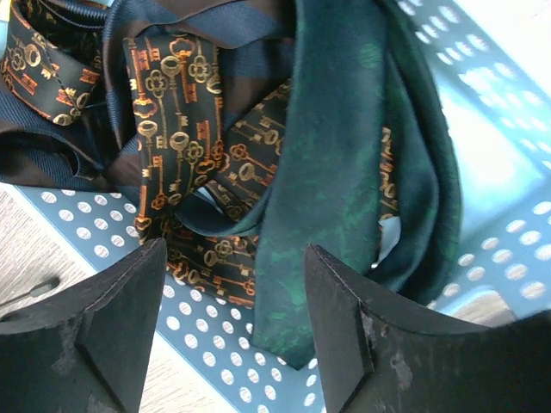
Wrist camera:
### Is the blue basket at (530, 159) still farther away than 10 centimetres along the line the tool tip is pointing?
no

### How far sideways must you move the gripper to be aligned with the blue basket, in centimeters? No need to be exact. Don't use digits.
right by sixteen centimetres

